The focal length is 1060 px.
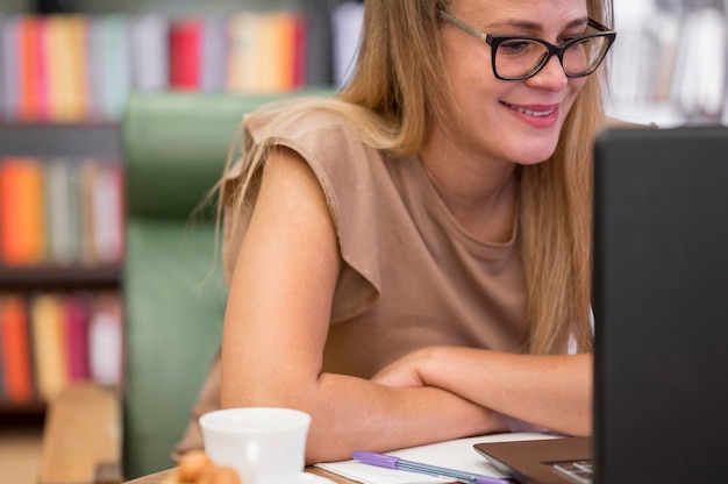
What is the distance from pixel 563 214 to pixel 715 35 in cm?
171

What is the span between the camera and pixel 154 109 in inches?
65.6

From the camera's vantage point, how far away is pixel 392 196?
1277 mm

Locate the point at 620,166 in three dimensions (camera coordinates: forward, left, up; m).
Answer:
(0.63, -0.15, 0.04)

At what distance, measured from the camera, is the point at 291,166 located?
119 cm

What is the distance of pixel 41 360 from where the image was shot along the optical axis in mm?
3016

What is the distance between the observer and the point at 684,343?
2.23 feet

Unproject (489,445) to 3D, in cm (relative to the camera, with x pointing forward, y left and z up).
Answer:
(95, -11, -18)

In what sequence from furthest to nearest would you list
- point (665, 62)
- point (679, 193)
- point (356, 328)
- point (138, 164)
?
point (665, 62), point (138, 164), point (356, 328), point (679, 193)

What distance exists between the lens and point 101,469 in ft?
4.26

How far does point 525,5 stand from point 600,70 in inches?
8.8

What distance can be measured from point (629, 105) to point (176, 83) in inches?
49.2

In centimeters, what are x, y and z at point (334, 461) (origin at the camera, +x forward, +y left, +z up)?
(101, 3, -21)

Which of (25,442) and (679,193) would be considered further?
(25,442)

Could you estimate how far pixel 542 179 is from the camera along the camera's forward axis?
138 centimetres

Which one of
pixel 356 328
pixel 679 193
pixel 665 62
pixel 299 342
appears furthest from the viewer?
pixel 665 62

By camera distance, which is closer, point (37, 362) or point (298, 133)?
point (298, 133)

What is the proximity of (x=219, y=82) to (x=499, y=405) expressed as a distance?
6.50 ft

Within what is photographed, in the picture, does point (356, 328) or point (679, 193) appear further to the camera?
point (356, 328)

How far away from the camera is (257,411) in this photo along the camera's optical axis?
2.50ft

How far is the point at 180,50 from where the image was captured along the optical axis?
9.62 feet

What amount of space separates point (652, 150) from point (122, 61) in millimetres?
2483

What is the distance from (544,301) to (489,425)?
0.27m
